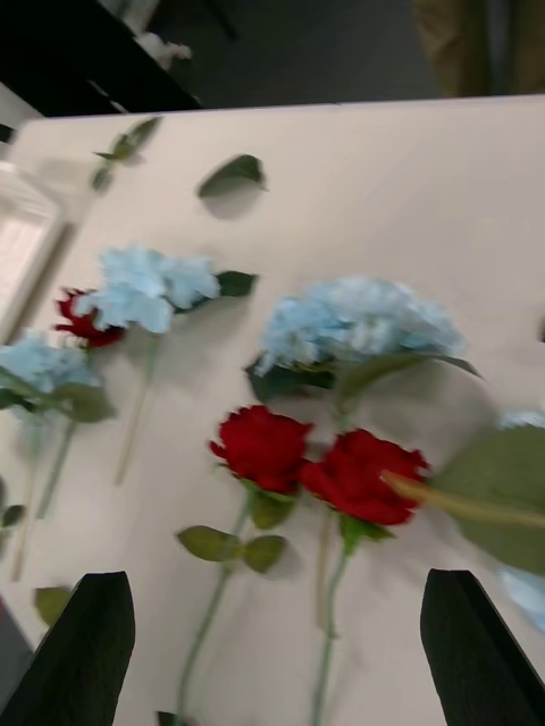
[request] Estimate the camera's range to pixel column 94, row 486.
[reply] 538 mm
[request] What distance is pixel column 115, row 218 from the camera at?
[reply] 690 mm
[request] What is the distance between the camera and pixel column 298, row 349?
[reply] 372 mm
[request] Tell me the distance between pixel column 523, row 649 and pixel column 298, row 349.
[reply] 255 mm
[request] Guess how far pixel column 405, row 593 is from the lens.
[reply] 329 mm
[request] Compare the depth of pixel column 55, row 430 and pixel column 290, row 448; which is closer to the camera?
[reply] pixel column 290, row 448
